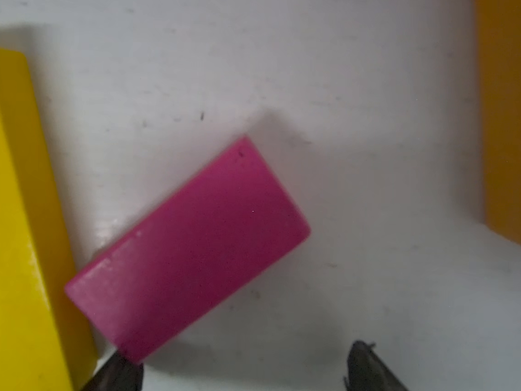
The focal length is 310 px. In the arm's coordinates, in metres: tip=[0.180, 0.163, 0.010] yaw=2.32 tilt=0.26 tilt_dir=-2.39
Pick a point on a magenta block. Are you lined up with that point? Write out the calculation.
Magenta block: at (230, 224)
Going straight down, the gripper lands at: (250, 346)
Error right in the picture ≈ -0.006 m
Error up in the picture ≈ 0.045 m
Picture right, in the arm's axes = (cos(yaw), sin(yaw)) = (cos(2.32), sin(2.32)) = (-0.681, 0.732)
Picture up, in the arm's axes = (-sin(yaw), cos(yaw)) = (-0.732, -0.681)
Move = error right · picture right + error up · picture up = -0.006 · (-0.681, 0.732) + 0.045 · (-0.732, -0.681) = (-0.029, -0.035) m
Goal = tip + move = (0.180, 0.163) + (-0.029, -0.035) = (0.151, 0.128) m
Distance to move = √((-0.029)² + (-0.035)²) = 0.045 m
Lined up (within 0.02 m)? 0.045 ≥ 0.02, so no
